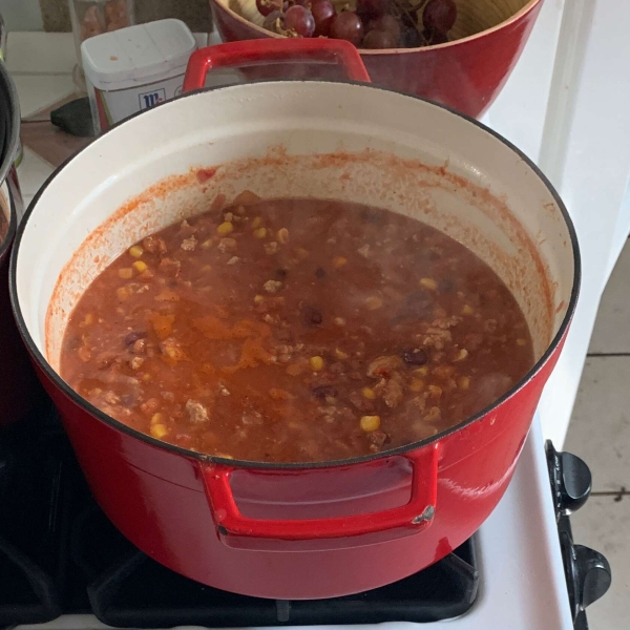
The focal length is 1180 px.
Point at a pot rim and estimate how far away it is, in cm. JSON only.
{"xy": [295, 465], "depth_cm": 44.8}
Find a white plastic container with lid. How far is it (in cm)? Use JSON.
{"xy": [134, 68], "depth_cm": 68.4}
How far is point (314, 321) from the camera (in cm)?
60.7
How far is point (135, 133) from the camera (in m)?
0.599
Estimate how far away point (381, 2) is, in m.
0.690
